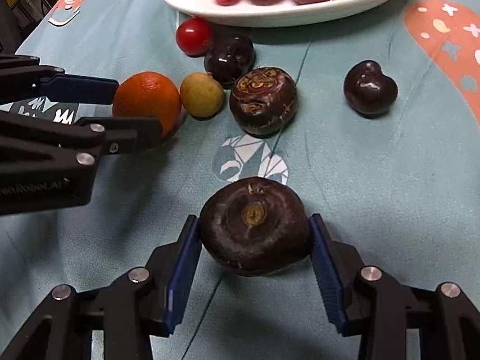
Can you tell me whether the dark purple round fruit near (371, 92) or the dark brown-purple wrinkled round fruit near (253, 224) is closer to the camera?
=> Pretty sure it's the dark brown-purple wrinkled round fruit.
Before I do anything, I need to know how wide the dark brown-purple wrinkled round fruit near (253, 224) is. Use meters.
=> Somewhere near 0.045 m.
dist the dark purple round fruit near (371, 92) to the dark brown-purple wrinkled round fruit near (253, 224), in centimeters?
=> The distance is about 9.3 cm.
